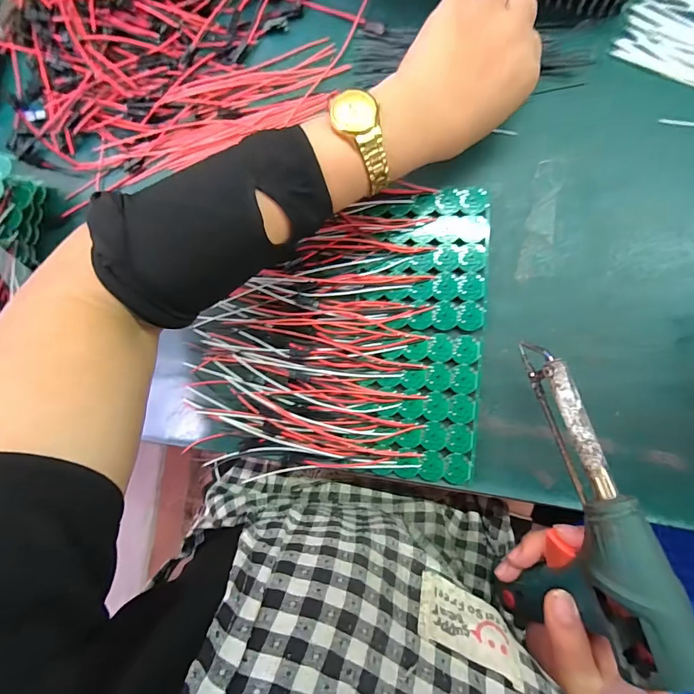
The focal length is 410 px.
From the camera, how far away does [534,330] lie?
0.982ft

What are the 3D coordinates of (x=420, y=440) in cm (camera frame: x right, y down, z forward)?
(5.5, 7.0, 30.2)

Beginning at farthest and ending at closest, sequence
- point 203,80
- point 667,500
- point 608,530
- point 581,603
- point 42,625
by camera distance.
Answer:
point 203,80 → point 667,500 → point 581,603 → point 608,530 → point 42,625

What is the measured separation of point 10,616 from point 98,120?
37.2 centimetres

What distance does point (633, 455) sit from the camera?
288mm

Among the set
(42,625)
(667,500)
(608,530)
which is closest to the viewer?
(42,625)

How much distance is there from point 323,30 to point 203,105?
11.7 cm

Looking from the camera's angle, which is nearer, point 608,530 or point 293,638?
point 293,638

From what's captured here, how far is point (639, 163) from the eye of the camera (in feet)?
0.98

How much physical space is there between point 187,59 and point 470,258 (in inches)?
11.15

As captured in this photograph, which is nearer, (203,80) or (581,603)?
(581,603)

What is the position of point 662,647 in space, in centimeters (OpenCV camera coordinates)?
(15.2, 14.5, 19.6)

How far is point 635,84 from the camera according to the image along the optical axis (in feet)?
0.99

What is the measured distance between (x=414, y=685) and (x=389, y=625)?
0.03 m

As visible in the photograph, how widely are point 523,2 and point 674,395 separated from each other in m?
0.28

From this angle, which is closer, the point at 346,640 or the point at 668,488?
the point at 346,640

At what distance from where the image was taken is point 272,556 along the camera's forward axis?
0.681ft

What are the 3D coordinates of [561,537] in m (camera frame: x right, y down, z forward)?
(0.138, 0.122, 0.261)

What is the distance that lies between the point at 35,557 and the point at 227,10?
39.5cm

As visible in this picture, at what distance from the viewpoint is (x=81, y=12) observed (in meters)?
0.33

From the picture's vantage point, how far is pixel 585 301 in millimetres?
294

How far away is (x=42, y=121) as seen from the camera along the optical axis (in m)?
0.36

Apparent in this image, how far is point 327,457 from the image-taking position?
305 mm
